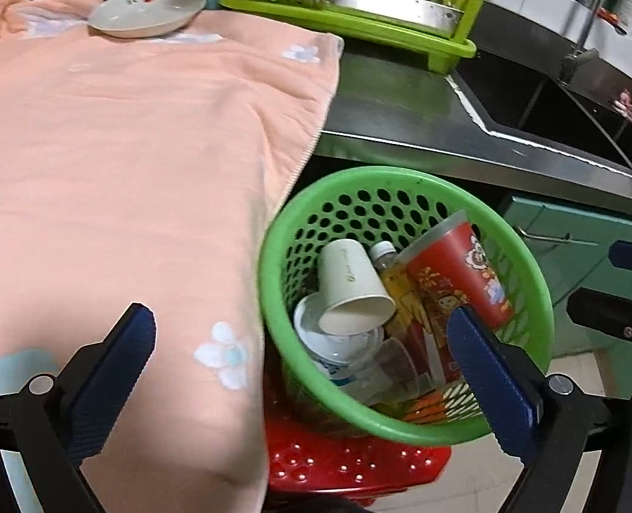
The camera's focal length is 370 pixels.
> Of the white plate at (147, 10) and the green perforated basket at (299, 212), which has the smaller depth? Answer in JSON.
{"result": "green perforated basket"}
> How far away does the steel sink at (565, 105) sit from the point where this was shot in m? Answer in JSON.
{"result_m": 0.662}
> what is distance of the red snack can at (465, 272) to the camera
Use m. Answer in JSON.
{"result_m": 0.314}
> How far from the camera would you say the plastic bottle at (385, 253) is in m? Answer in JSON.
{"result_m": 0.413}
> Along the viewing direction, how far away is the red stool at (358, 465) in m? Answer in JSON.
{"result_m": 0.418}
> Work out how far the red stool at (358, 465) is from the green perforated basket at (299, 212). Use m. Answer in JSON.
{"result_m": 0.338}
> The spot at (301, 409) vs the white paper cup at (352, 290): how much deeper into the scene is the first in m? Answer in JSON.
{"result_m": 0.055}
